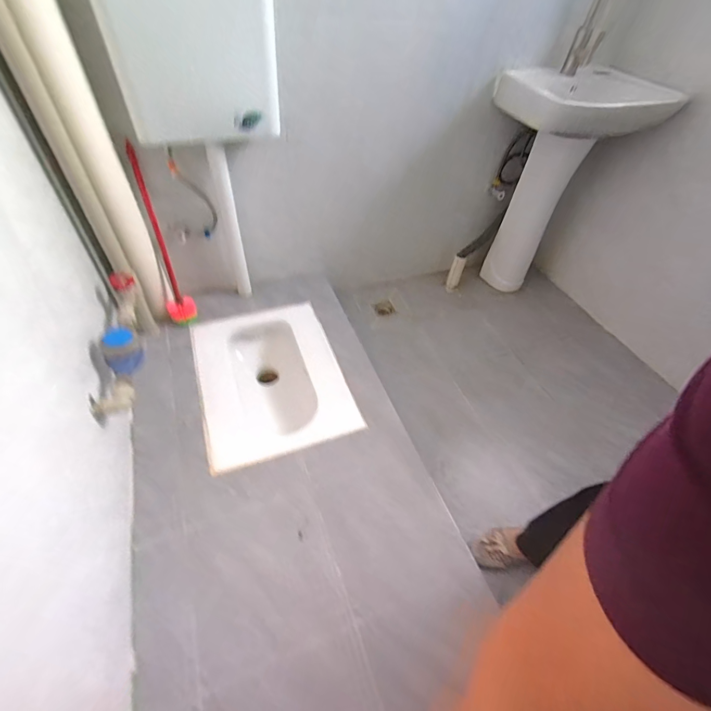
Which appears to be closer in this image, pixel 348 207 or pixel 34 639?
pixel 34 639

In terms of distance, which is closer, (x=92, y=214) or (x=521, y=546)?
(x=521, y=546)

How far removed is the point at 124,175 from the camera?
1.075 meters

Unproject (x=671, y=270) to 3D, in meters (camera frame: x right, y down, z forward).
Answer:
(1.340, -0.358, 1.599)

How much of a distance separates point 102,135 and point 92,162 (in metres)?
0.075

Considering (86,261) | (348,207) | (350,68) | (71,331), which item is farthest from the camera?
(348,207)

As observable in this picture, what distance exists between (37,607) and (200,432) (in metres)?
0.547

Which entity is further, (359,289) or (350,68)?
(359,289)

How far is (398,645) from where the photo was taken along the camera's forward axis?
2.482ft

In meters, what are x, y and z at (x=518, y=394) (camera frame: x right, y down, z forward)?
(0.601, 0.145, 1.389)

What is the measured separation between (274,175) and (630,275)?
5.124ft

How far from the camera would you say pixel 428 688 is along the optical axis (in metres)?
0.721

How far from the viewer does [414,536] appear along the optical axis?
902mm

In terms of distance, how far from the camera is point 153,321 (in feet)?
4.200

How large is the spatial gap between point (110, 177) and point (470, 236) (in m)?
1.483

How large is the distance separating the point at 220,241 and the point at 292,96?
21.03 inches

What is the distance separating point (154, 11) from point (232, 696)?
4.821 feet

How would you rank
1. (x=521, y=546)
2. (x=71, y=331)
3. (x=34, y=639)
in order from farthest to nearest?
(x=521, y=546)
(x=71, y=331)
(x=34, y=639)

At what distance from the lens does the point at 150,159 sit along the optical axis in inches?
43.01

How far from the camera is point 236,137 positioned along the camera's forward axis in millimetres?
1078

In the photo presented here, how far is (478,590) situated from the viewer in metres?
0.839

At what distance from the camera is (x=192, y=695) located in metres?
0.680

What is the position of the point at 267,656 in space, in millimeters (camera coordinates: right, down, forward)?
(-171, 581, 730)
